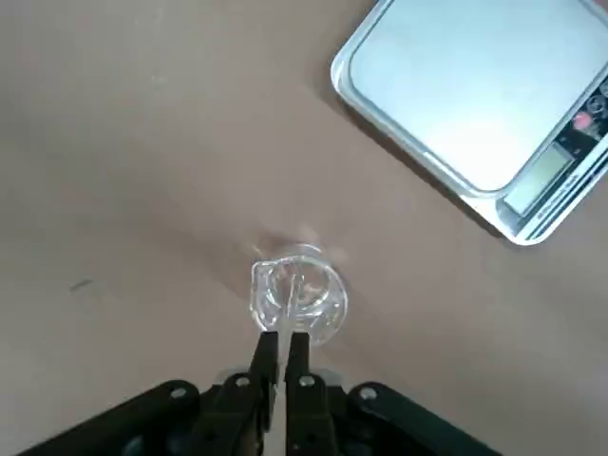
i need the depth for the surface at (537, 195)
Roughly 269 millimetres

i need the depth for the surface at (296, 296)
Roughly 284 millimetres

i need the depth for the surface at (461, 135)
Roughly 249 millimetres

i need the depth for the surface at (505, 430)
Roughly 315 millimetres

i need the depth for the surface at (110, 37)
Roughly 273 millimetres

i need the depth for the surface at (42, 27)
Roughly 271 millimetres

